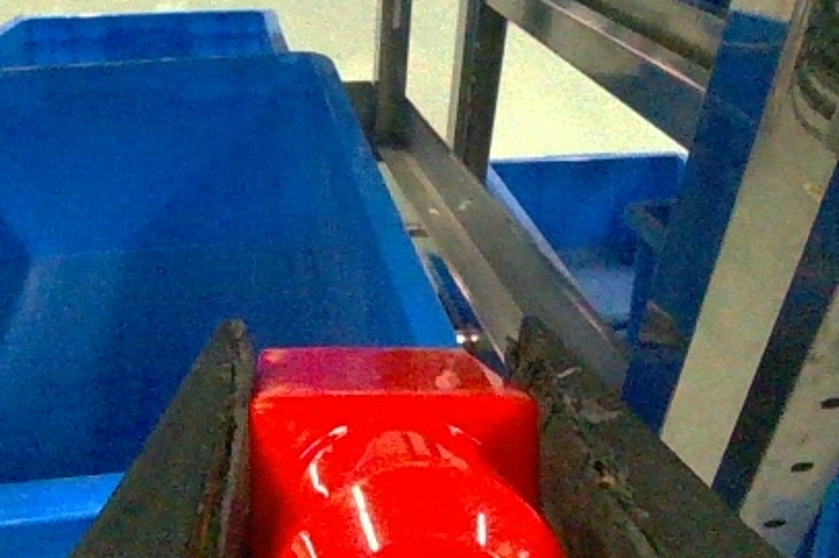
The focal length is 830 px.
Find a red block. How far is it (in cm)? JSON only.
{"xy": [397, 507], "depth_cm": 6.9}
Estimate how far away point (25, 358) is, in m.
0.568
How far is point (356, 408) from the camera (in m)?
0.083
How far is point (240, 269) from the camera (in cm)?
65.7
